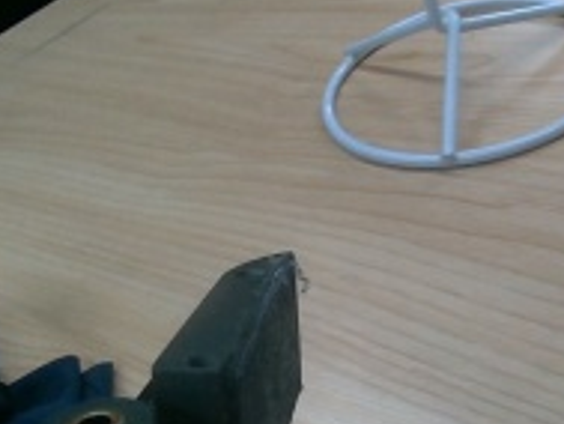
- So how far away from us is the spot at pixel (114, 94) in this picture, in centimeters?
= 40.8
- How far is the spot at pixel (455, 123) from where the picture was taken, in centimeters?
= 24.5
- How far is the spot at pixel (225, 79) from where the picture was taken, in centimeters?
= 37.5
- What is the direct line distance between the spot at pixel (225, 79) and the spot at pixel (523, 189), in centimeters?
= 20.1
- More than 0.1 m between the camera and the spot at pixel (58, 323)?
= Yep
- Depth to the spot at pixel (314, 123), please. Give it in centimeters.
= 30.6
